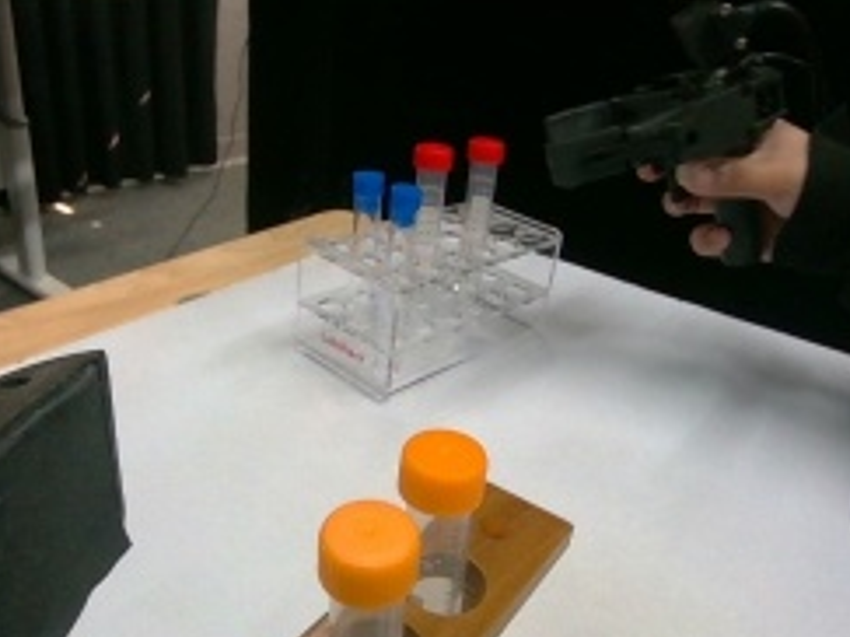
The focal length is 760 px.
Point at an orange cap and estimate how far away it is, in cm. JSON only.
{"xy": [369, 537], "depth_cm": 15.4}
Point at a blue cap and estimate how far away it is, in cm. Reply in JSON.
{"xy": [404, 190], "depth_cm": 39.5}
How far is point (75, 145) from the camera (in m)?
2.261
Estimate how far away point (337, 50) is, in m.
1.464
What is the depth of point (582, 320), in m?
0.555
